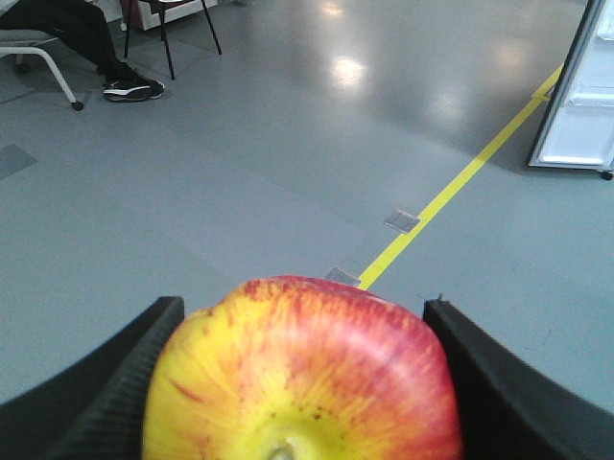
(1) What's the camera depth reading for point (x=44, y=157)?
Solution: 7.4 feet
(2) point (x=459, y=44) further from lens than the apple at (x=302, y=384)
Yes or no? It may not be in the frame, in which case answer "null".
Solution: yes
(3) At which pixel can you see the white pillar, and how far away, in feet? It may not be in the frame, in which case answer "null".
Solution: null
